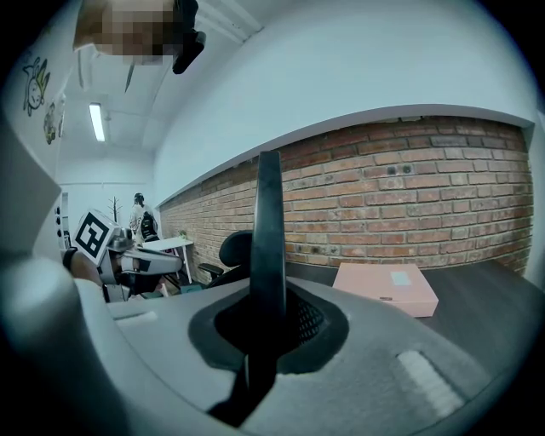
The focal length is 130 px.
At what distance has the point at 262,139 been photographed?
61.1 cm

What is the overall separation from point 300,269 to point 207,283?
1.351 m

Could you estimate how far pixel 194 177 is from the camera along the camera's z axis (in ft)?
3.525

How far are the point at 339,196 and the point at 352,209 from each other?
0.280ft

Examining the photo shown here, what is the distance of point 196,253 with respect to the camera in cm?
146.9

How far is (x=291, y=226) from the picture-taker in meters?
0.706

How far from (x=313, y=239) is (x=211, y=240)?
1.007 meters

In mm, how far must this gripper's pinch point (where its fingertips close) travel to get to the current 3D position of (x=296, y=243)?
614

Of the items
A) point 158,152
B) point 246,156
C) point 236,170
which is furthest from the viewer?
point 158,152

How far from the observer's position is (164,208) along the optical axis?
93.60 inches

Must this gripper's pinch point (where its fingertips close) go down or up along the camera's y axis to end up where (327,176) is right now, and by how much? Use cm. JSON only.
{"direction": "up", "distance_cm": 23.0}

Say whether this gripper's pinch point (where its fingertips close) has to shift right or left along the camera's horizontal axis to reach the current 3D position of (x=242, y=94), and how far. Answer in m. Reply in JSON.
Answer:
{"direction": "left", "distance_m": 0.203}

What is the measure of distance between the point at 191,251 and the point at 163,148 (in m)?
2.161

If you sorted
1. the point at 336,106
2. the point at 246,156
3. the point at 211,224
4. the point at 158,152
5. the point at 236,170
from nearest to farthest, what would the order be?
1. the point at 336,106
2. the point at 246,156
3. the point at 236,170
4. the point at 211,224
5. the point at 158,152

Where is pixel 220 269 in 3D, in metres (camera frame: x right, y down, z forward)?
(-0.426, 0.455, 0.964)

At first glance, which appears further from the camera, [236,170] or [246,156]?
[236,170]

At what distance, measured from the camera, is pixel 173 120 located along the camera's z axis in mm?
1611

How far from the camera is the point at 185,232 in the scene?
5.397 feet

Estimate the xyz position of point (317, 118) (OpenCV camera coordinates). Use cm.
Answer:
(18.2, -39.4, 45.0)

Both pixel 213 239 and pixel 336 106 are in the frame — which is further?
pixel 213 239

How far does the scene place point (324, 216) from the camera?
0.601 metres

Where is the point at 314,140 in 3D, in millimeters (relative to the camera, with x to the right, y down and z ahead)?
(212, -373, 594)

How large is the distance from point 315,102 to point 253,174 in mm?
551

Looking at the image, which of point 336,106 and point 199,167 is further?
point 199,167

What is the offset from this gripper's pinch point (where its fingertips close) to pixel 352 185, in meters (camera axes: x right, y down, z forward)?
(0.364, -0.181, 0.412)

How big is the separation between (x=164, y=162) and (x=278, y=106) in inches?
93.09

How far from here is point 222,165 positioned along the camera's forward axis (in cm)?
84.7
